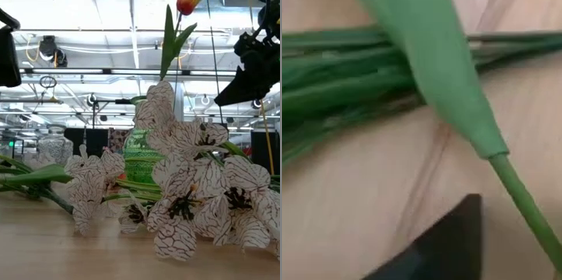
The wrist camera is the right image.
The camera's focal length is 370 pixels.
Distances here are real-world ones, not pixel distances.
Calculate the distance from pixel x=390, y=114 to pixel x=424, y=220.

Best guess: 0.033 m.

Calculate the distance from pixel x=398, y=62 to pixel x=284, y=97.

Best guess: 0.032 m.

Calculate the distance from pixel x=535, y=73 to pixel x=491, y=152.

Best guess: 0.044 m.

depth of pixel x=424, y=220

Estimated at 0.112 m.

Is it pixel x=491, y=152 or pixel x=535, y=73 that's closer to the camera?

Should be pixel x=491, y=152.

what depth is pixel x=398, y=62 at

0.114 m from the camera.

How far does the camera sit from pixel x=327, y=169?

Approximately 0.116 m.

